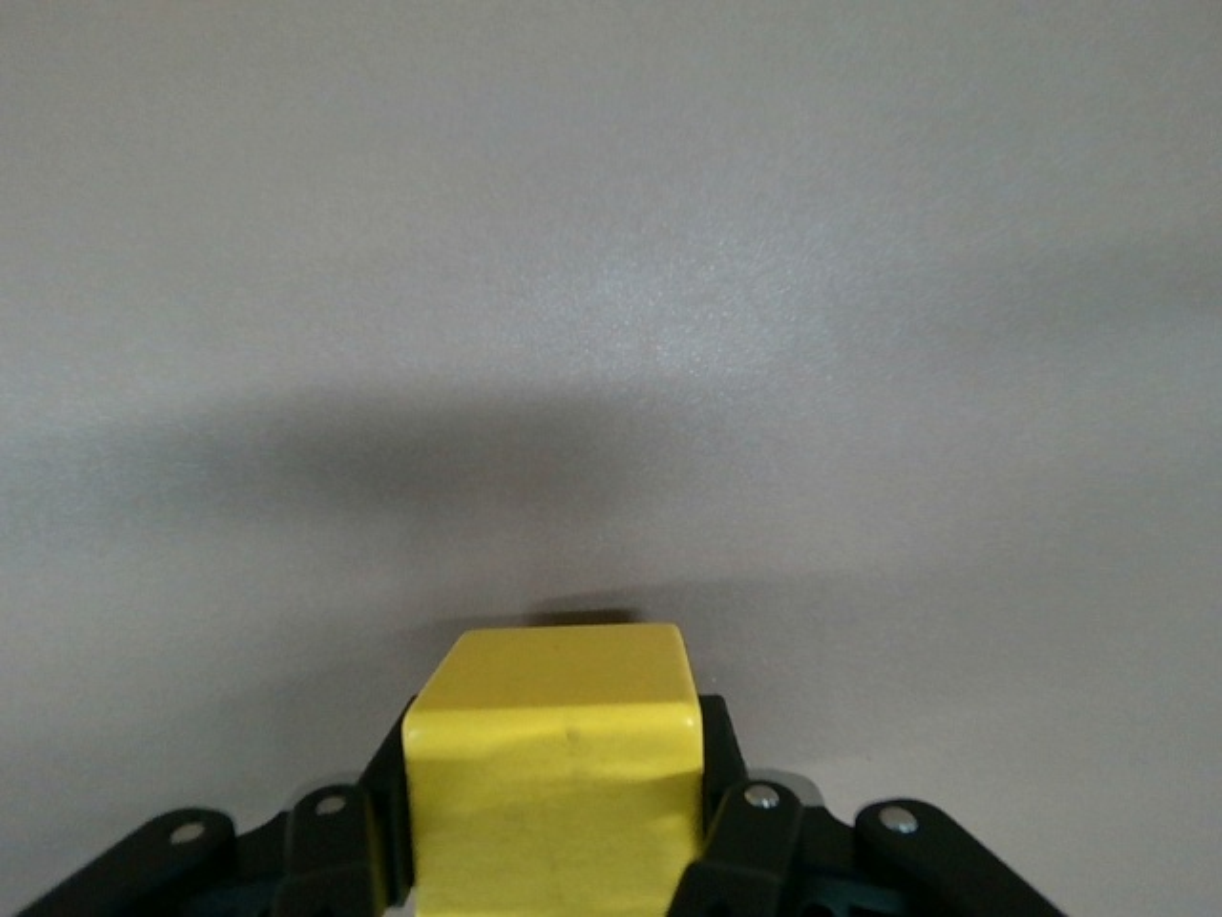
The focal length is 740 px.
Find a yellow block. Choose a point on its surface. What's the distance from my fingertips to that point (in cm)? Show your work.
Where the fingertips would meet: pixel (567, 730), depth ≈ 16.4 cm
Yellow block: pixel (554, 753), depth ≈ 12.1 cm
Ahead = object depth − fingertip depth = 12.1 − 16.4 = -4.3 cm
Right of the fingertips ≈ 0.1 cm
Down from the fingertips ≈ -1.2 cm
Distance = √(ahead² + right² + down²) = √((-4.3)² + 0.1² + (-1.2)²) = 4.5 cm
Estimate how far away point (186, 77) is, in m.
0.162
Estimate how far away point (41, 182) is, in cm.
16.2
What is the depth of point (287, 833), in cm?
10.9
